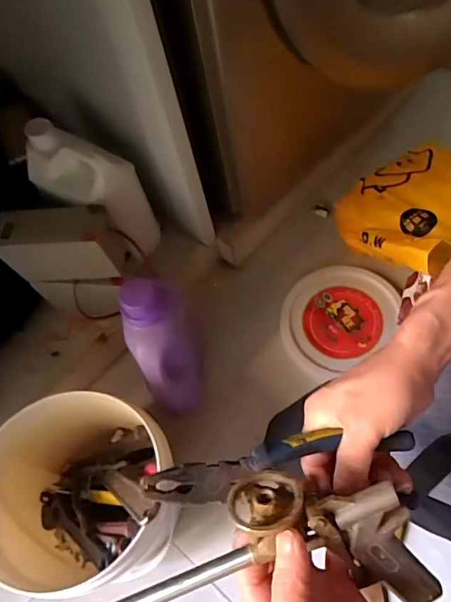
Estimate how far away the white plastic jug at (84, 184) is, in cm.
72.3
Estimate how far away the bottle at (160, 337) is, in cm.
66.8
